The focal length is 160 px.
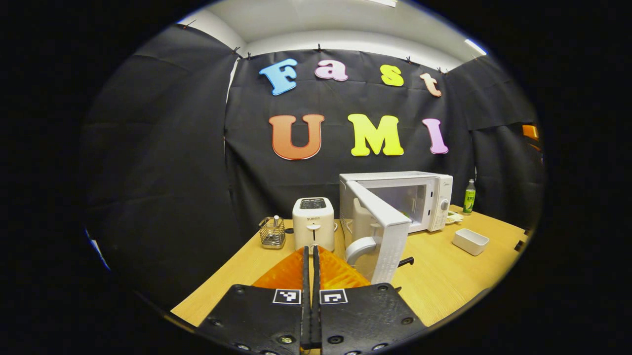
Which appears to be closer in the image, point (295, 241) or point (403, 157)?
point (295, 241)

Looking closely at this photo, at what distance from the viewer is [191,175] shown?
0.565 m

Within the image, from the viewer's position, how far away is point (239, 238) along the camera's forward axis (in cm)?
83.8

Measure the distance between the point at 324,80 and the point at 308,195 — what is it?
816 mm

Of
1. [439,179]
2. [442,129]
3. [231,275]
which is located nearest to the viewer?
[231,275]

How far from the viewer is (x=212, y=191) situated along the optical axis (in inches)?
27.09

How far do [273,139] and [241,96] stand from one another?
0.402 m

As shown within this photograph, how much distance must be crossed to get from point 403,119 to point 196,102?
1.183 m

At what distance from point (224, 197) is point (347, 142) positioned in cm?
76.6

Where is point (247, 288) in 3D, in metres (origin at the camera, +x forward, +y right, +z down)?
(0.061, -0.037, 0.068)

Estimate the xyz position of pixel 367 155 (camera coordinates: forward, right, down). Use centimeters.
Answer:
(83.6, 29.6, -15.4)

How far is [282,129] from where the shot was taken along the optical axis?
32.09 inches

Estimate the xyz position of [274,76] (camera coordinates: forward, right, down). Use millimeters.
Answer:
(787, -253, -753)

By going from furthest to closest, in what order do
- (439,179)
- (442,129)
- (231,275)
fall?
1. (442,129)
2. (439,179)
3. (231,275)

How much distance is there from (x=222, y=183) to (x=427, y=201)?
940 mm

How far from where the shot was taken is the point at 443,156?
785mm

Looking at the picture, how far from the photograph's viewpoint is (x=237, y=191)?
82.3cm

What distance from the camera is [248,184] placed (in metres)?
0.832

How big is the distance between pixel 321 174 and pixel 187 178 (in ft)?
2.212

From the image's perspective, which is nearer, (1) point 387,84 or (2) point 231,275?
(2) point 231,275

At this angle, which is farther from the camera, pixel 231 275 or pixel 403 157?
pixel 403 157

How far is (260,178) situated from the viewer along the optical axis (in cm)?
81.9

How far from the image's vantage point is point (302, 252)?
12.5 centimetres
